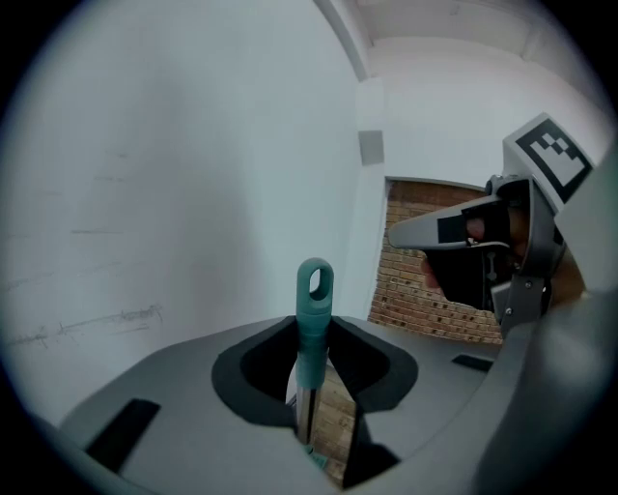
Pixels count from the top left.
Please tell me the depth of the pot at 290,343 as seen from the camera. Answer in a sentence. I don't see a pot.
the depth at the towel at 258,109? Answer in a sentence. I can't see the towel here.
